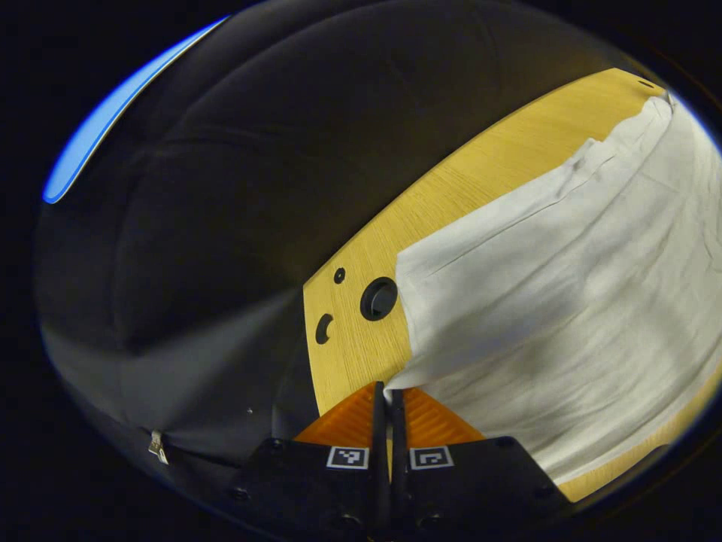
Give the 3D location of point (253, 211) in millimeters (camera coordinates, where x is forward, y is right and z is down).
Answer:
(262, -131, -81)

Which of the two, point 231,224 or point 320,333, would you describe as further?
point 320,333

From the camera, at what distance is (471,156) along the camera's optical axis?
0.28 meters

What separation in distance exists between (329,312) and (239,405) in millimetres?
325

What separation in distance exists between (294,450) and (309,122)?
10.94 inches

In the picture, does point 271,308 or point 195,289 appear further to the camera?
point 271,308

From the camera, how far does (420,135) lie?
25.4 centimetres

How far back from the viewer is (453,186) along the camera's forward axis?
285mm

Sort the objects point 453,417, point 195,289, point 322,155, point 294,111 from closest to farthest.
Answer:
1. point 453,417
2. point 294,111
3. point 322,155
4. point 195,289

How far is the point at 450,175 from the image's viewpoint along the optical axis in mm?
295

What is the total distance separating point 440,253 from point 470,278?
0.05 metres

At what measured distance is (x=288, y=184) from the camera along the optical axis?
253 mm

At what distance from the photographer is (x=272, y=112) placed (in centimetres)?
17.2

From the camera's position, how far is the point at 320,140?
0.722ft

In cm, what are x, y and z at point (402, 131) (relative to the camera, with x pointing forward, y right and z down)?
(24.3, 4.4, -19.2)

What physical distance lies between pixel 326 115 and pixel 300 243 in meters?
0.21

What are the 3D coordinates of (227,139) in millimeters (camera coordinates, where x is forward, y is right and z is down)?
(175, -135, -143)

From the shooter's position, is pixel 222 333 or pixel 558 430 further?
pixel 222 333

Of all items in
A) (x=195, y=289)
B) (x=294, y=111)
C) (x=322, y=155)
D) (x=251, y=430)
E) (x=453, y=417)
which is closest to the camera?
(x=453, y=417)

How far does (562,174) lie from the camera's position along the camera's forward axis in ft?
0.52

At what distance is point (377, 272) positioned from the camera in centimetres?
31.7

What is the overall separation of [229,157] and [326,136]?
0.10 metres

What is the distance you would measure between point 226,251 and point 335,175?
181 mm
